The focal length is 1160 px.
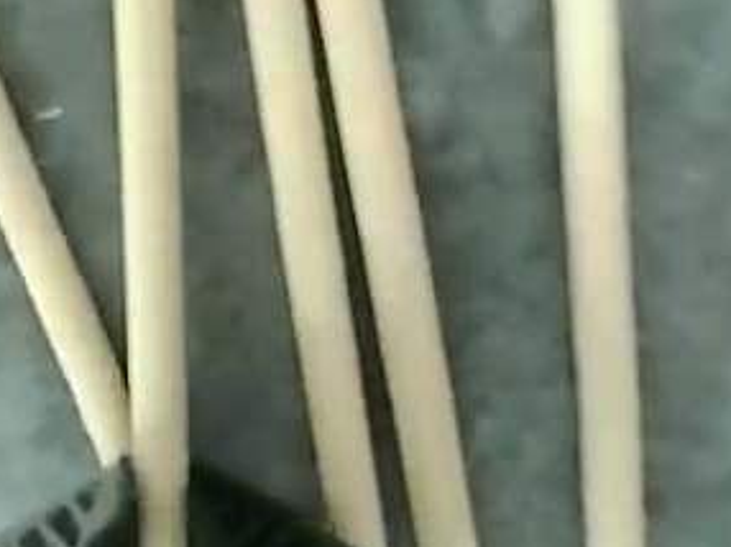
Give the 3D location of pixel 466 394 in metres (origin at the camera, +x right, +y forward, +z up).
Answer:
(0.011, 0.134, -0.014)

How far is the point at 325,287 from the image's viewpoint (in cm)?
12.7

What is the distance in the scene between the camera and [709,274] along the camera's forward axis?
0.414 feet

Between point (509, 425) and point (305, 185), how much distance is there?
0.037m

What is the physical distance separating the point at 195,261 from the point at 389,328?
2.3 cm

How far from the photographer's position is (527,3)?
0.122 meters

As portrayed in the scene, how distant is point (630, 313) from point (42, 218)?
0.065 meters

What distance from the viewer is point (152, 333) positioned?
12.5 cm

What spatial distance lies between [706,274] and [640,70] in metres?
0.023

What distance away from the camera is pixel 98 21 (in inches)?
4.94

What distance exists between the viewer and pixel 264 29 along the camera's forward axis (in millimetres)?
120

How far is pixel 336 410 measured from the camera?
0.130 metres

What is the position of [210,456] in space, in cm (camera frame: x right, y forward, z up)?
(-1.8, 13.7, -2.2)

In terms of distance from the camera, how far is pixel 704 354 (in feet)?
0.421

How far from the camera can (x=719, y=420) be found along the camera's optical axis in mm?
131

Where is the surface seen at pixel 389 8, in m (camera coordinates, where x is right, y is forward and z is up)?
(0.002, 0.122, 0.027)

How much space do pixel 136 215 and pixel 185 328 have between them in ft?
0.056

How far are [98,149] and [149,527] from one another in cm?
4.3
